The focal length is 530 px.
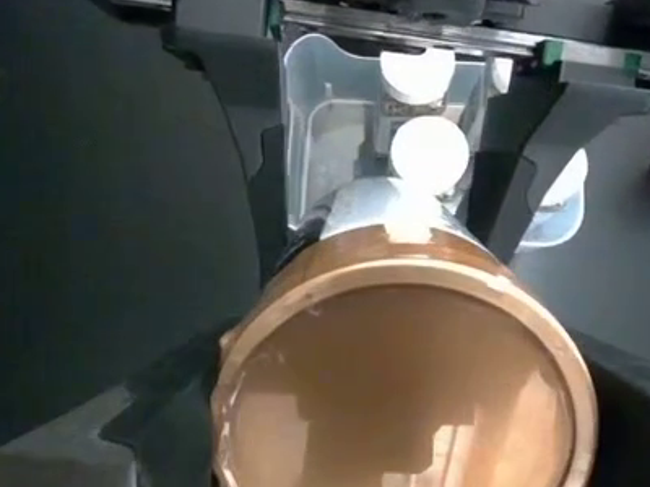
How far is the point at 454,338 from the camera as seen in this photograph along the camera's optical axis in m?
0.074

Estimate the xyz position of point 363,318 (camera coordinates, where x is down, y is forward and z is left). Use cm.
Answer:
(1.1, 7.4, -0.5)

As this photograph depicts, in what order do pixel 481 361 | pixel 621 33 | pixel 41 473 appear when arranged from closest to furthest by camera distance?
pixel 41 473
pixel 481 361
pixel 621 33

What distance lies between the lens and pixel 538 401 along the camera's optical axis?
74 millimetres

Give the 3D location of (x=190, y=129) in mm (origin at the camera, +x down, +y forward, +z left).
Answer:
(-92, 424, 107)

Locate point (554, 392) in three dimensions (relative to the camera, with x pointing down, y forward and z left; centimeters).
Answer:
(2.1, 7.4, -3.3)

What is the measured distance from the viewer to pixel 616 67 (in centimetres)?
13.3

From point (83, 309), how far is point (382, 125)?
259mm

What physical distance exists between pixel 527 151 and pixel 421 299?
90mm

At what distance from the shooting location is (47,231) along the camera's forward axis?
411 mm

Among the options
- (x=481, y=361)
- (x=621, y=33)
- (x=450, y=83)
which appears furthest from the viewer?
(x=450, y=83)

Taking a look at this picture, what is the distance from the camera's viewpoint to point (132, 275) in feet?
1.319

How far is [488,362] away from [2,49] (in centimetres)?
50.5

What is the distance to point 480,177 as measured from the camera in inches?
6.68

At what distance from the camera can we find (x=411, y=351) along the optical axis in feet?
0.245

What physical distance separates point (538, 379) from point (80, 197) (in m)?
0.412

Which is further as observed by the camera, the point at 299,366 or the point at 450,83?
the point at 450,83

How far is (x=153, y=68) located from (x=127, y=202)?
115 mm

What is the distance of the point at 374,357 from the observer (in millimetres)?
75

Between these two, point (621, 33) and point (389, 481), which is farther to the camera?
point (621, 33)

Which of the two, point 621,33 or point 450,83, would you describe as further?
point 450,83

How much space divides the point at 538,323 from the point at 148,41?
44.8 cm

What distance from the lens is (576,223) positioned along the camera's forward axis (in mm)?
315
